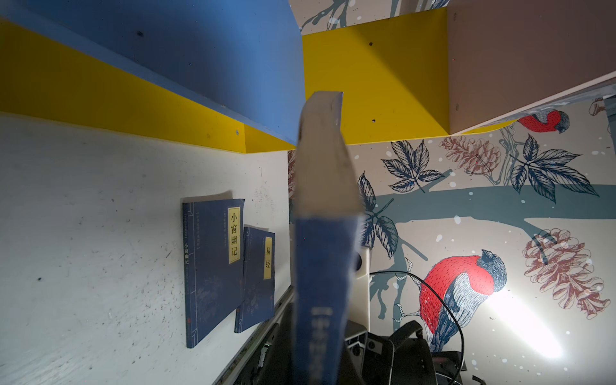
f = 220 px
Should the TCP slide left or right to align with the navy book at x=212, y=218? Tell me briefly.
Left, judging by the image.
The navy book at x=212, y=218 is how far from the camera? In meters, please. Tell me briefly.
Depth: 0.343m.
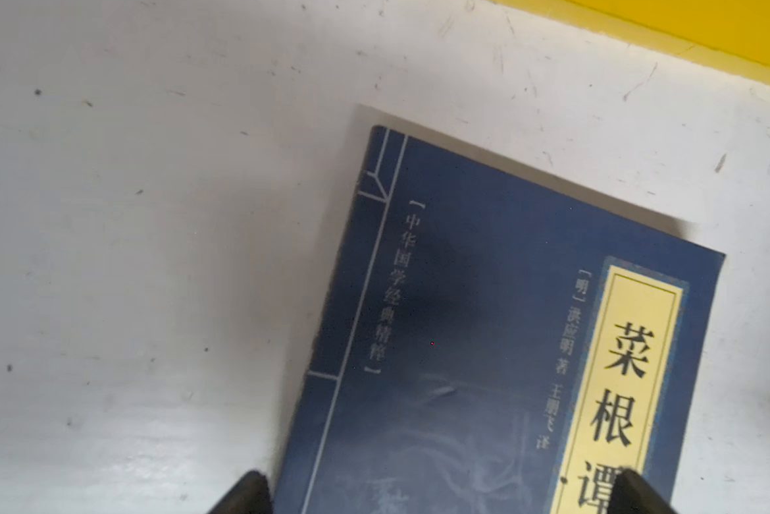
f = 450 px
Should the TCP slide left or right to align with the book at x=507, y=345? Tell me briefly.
Right, judging by the image.
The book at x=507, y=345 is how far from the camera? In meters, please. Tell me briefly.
Depth: 0.142m.
